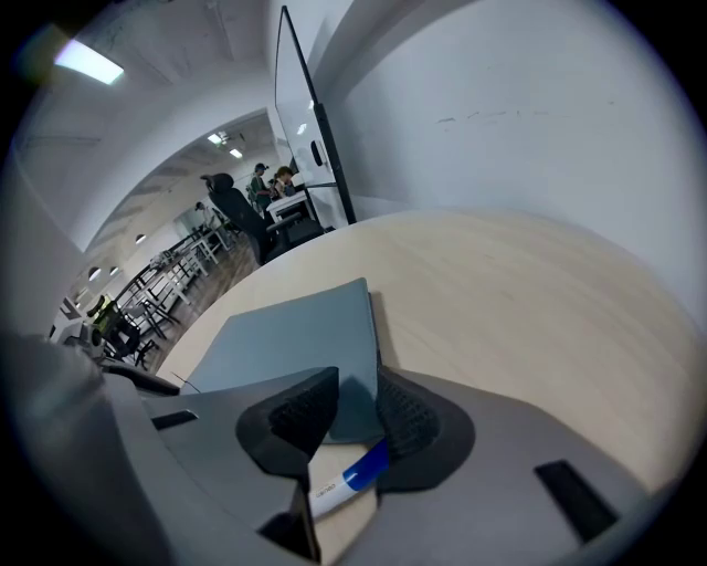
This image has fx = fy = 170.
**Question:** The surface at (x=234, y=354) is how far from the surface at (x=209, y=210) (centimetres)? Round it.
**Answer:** 616 cm

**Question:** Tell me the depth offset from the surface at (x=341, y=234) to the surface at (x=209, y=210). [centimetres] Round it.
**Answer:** 349 cm

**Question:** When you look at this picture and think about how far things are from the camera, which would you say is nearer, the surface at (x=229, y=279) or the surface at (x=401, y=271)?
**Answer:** the surface at (x=401, y=271)

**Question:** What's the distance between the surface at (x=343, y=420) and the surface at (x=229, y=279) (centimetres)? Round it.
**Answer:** 343 cm

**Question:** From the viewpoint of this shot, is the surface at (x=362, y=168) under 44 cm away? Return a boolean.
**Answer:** false

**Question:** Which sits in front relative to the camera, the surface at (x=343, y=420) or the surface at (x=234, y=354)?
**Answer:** the surface at (x=343, y=420)

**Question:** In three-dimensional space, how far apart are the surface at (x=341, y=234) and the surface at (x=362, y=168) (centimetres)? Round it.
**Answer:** 91 cm

